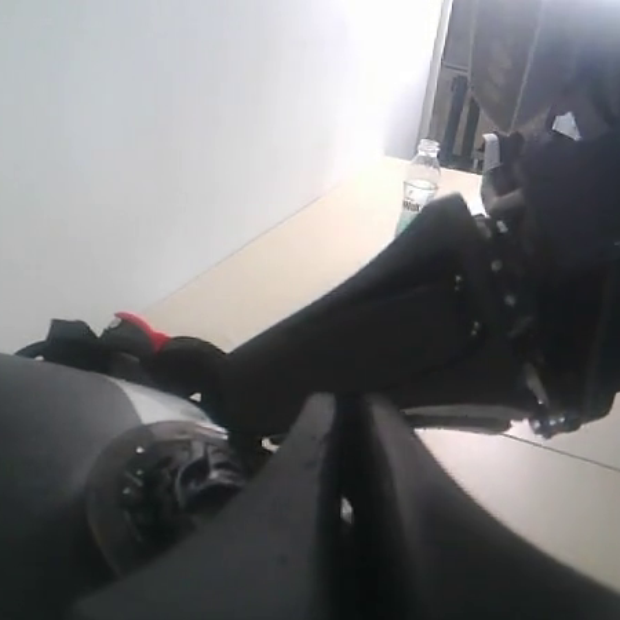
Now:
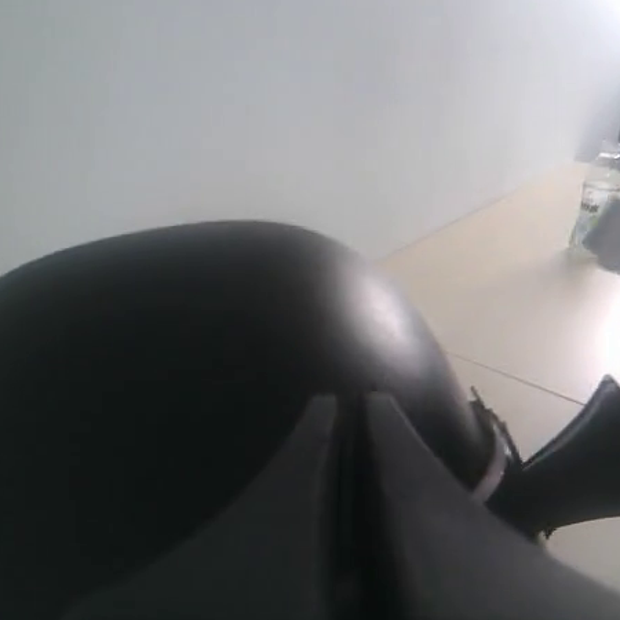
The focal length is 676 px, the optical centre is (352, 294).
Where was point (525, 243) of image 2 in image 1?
[354, 244]
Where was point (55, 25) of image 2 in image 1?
out of view
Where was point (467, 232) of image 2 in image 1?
[293, 234]
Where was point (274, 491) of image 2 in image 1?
on the gripper
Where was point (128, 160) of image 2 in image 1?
out of view
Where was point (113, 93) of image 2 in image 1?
out of view
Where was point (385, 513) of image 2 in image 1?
on the gripper
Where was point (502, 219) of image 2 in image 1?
[326, 219]
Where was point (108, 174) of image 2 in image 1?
out of view
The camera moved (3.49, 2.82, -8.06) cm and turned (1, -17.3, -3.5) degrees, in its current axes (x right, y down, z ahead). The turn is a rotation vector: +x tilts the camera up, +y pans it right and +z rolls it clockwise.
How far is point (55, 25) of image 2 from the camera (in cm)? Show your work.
In image 1: out of view, so can't triangulate
Estimated depth ~ 45.7 cm
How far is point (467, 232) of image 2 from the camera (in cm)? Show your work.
In image 1: (293, 234)
Lens distortion: small
With the camera's turn undone = (293, 234) rotated by (-1, 17.3, 3.5) degrees = (503, 248)
Shift in x = 503 - 467 = 36 px
Pixels from centre = 503 - 352 = 151 px
Depth = (focal length * move right - pixels from centre * move ahead) / shift = (676 * 3.49 - 151 * (-8.06)) / 36 = (2359.24 - (-1217.06)) / 36 = 3576.3 / 36 = 99.3 cm
